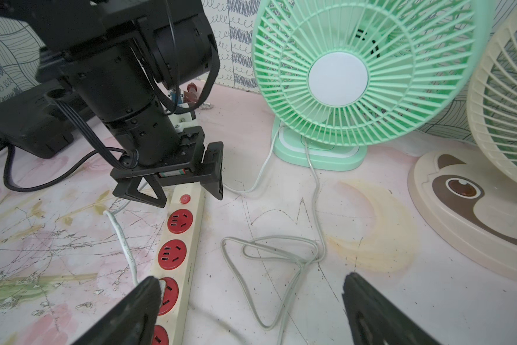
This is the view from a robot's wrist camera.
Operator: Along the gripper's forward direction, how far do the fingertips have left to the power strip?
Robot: 5.2 inches ahead.
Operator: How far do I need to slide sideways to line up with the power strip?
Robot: Roughly 3.9 inches to the left.
